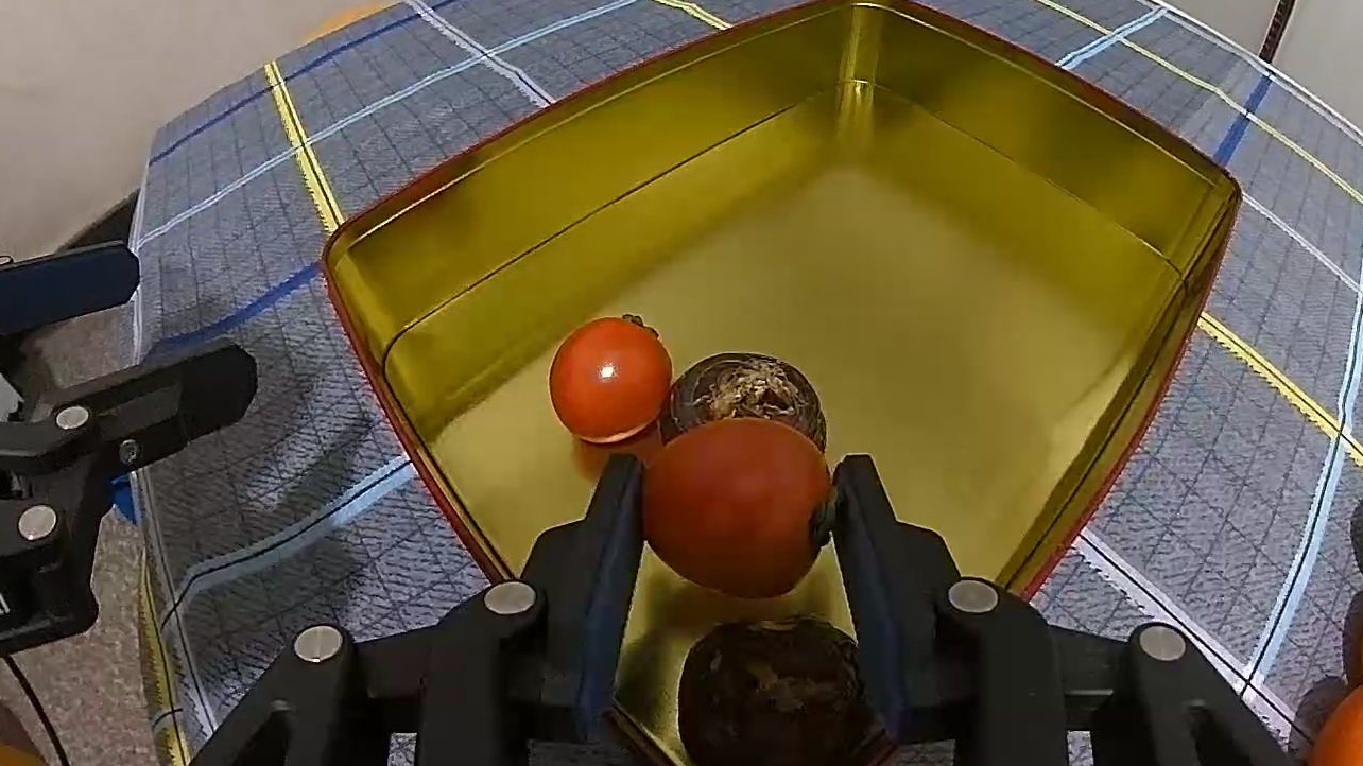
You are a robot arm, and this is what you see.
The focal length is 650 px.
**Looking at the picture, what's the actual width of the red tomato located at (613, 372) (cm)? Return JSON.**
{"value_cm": 3}

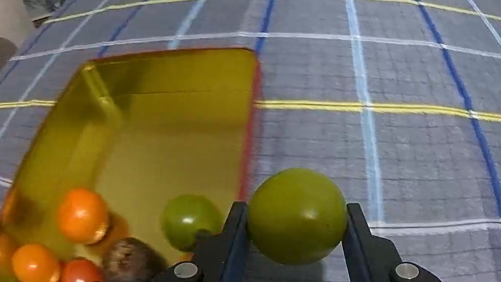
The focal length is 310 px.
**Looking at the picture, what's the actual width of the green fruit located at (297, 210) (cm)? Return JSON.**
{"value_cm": 3}

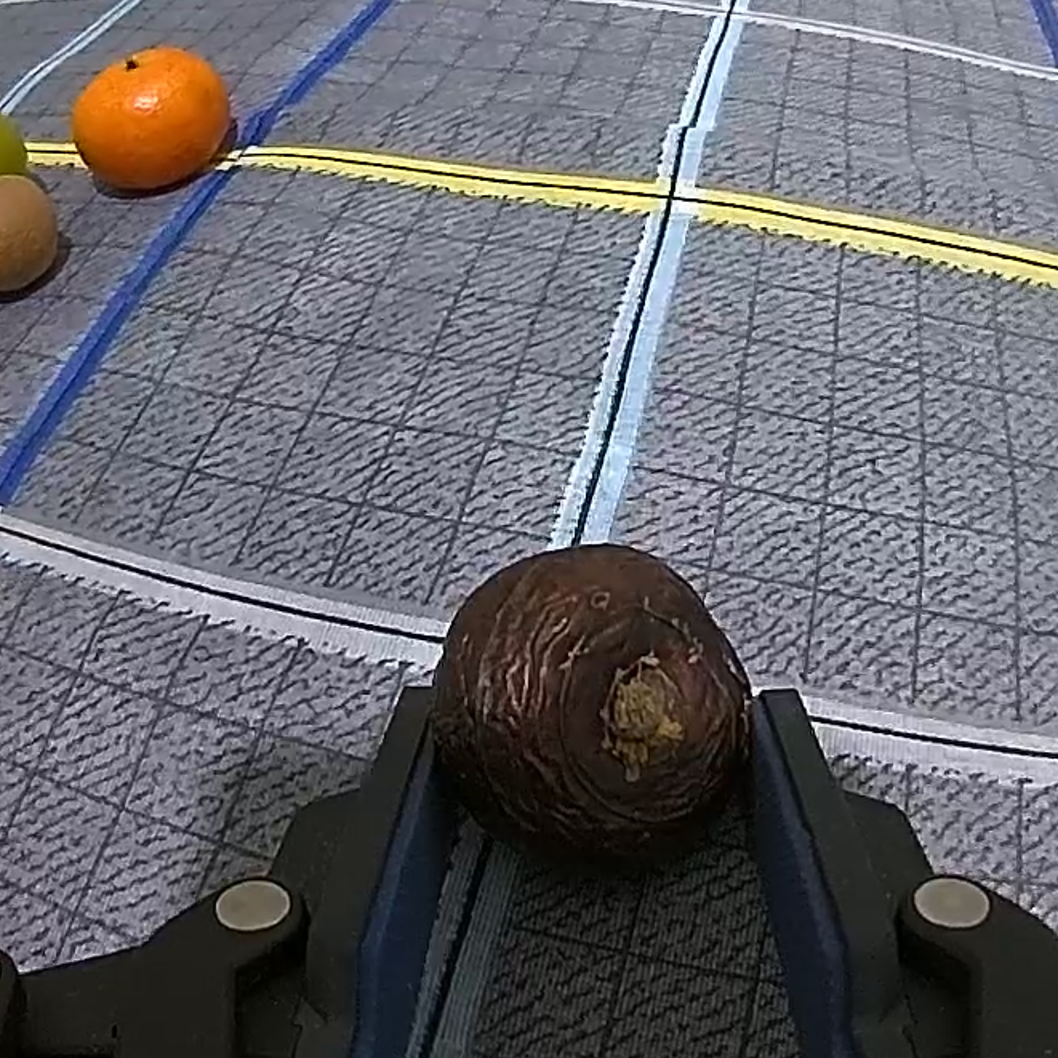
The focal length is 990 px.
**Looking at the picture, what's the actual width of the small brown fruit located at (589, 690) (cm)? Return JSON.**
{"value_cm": 4}

